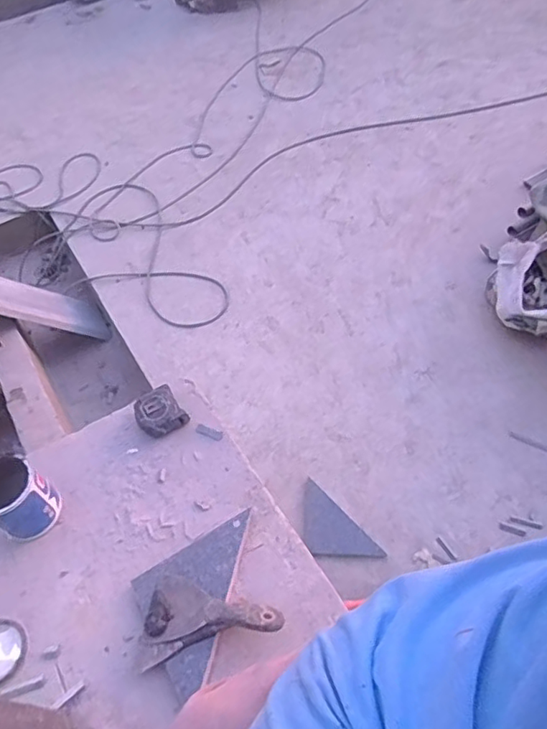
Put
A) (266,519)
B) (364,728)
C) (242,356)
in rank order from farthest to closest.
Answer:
(242,356) > (266,519) > (364,728)

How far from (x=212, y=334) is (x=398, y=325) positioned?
659 mm

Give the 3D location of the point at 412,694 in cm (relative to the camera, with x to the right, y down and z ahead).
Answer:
(6.0, 14.2, 23.3)

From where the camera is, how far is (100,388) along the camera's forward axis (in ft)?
6.888

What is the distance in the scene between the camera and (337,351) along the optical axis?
187.6 cm

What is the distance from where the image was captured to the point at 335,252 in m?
2.221

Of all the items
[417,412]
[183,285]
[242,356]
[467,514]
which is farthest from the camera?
[183,285]

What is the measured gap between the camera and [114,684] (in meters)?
0.765

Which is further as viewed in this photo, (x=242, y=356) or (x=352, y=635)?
(x=242, y=356)

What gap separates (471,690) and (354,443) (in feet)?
4.790

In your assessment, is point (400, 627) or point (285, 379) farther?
point (285, 379)

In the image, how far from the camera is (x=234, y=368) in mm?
1851

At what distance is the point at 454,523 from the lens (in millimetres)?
1483

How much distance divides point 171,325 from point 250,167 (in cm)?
106.0

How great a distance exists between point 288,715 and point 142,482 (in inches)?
28.55

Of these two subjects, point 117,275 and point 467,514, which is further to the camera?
point 117,275

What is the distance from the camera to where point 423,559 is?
141.7 cm

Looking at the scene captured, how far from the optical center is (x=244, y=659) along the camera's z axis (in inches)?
30.05

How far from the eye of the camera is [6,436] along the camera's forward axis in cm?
189.4

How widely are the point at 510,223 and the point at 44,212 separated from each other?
6.683 ft

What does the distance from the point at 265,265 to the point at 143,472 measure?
1.397 m

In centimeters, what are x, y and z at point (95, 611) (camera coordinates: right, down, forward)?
(-27.1, 37.7, 82.5)

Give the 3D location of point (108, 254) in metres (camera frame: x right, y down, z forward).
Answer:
(-0.683, -0.457, 2.240)
